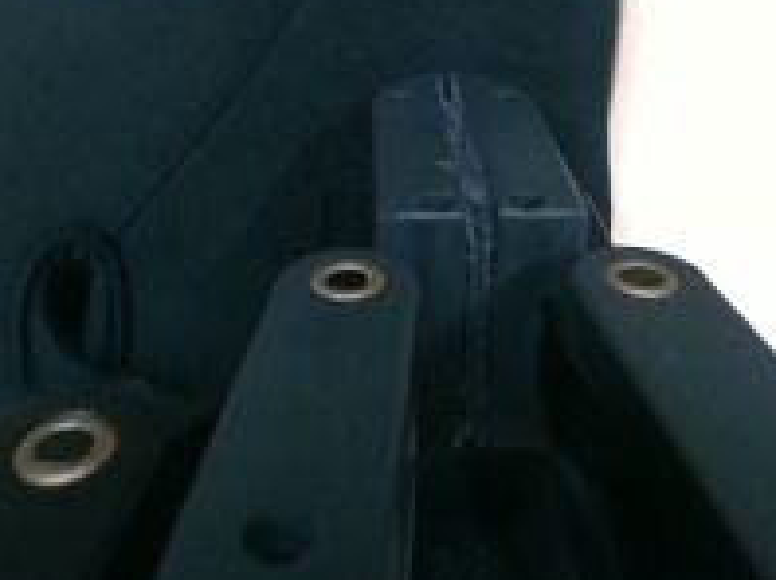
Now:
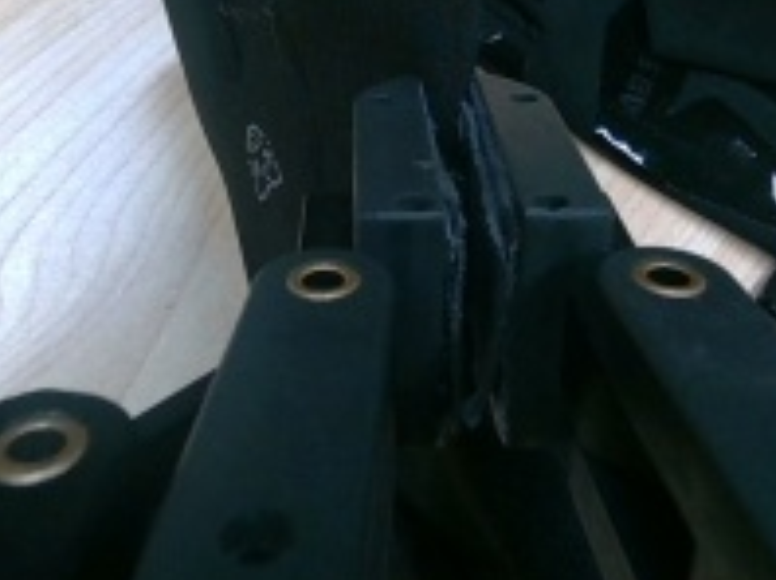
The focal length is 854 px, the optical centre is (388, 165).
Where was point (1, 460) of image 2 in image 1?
on the gripper
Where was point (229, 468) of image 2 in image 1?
on the gripper
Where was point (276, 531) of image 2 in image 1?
on the gripper
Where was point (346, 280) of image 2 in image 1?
on the gripper
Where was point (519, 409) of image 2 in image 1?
on the gripper
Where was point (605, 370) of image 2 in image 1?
on the gripper
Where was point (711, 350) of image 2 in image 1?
on the gripper
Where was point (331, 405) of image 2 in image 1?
on the gripper
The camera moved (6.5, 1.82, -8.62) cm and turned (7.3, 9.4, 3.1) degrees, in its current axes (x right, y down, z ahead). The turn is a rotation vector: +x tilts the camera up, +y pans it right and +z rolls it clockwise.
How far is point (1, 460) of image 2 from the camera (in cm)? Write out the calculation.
Same point in image 1: it moves with the camera, so can't triangulate
Estimated depth ≈ 6.0 cm
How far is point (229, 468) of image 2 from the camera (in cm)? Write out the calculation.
Same point in image 1: it moves with the camera, so can't triangulate
Estimated depth ≈ 5.7 cm
